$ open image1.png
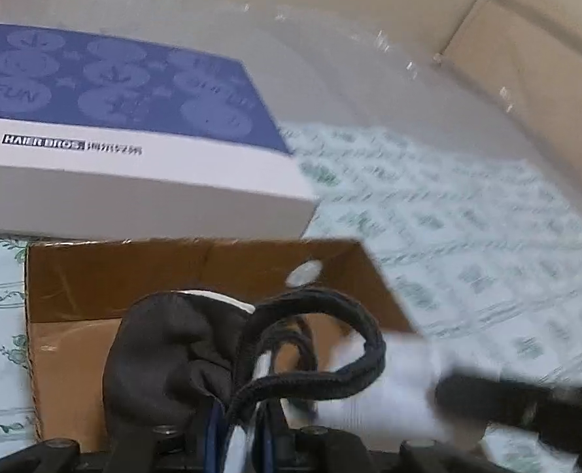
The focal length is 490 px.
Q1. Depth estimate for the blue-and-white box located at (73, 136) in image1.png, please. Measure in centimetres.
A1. 30 cm

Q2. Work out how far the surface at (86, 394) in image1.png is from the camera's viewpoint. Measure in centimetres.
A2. 23 cm

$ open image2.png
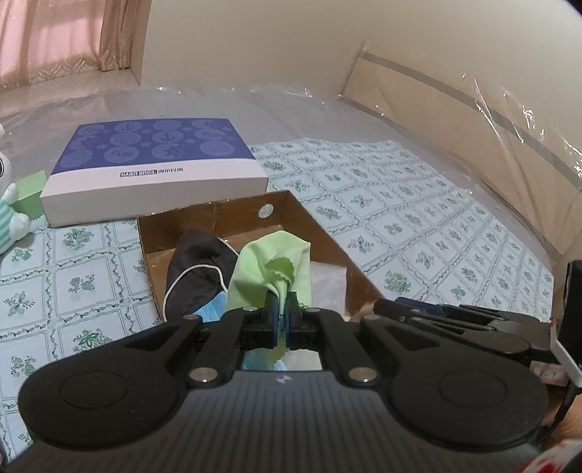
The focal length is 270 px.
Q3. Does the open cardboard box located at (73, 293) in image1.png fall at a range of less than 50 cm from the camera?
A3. yes

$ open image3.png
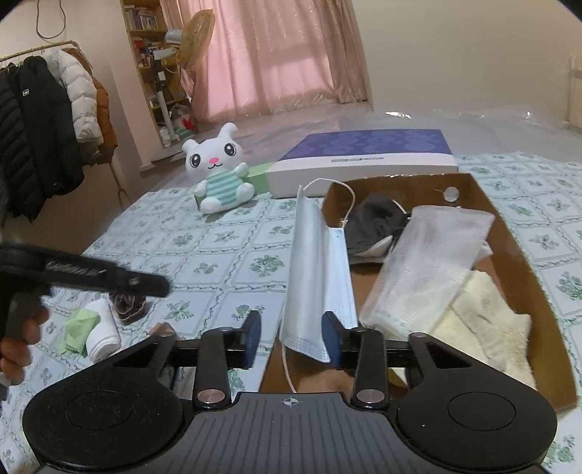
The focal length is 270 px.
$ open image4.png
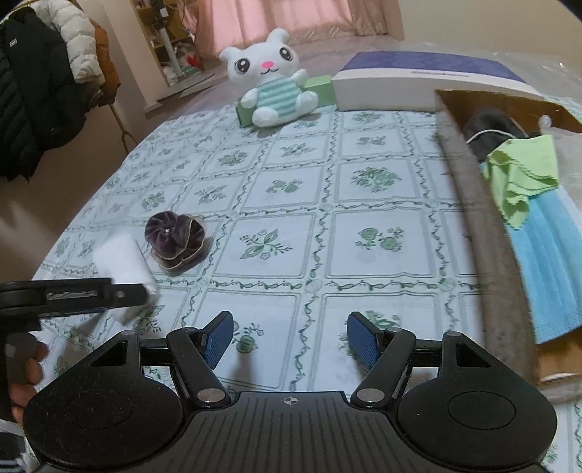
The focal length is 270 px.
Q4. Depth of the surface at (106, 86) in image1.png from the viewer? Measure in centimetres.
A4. 38 cm

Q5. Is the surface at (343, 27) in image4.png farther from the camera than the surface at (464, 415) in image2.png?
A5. yes

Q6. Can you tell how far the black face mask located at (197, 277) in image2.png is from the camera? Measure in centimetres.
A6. 27 cm

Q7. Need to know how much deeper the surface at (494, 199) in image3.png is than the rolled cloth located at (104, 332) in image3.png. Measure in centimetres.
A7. 7 cm

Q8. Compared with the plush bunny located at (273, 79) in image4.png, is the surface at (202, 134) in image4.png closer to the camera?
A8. no

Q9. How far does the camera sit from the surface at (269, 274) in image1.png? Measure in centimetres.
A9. 31 cm

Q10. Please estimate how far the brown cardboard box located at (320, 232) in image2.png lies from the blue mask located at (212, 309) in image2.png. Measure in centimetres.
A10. 17 cm

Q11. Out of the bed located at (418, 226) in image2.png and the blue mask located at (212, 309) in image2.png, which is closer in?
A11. the blue mask

